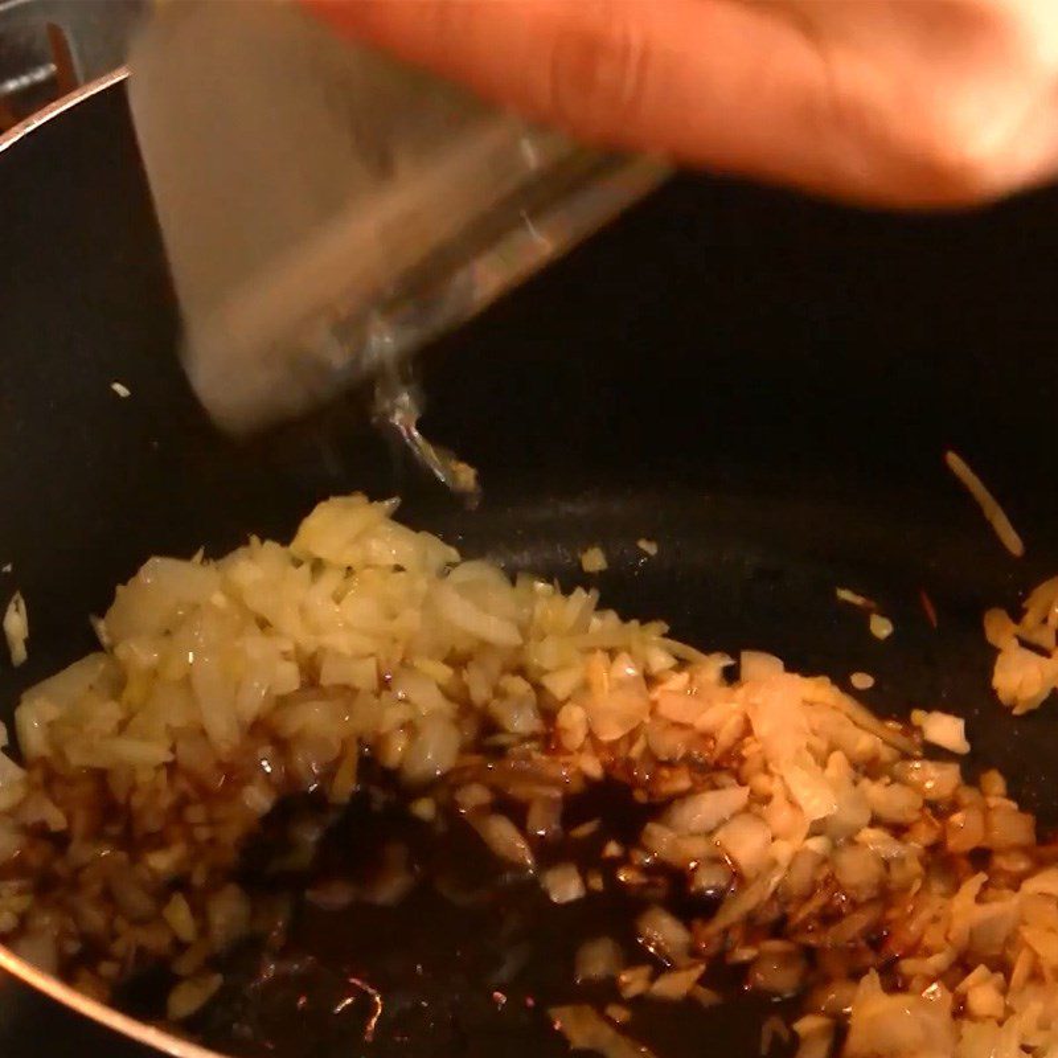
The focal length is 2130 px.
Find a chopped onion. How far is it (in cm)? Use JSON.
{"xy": [987, 504], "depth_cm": 37.5}
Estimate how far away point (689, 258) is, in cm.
36.2
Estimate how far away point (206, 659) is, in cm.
35.3
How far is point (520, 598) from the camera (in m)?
0.379
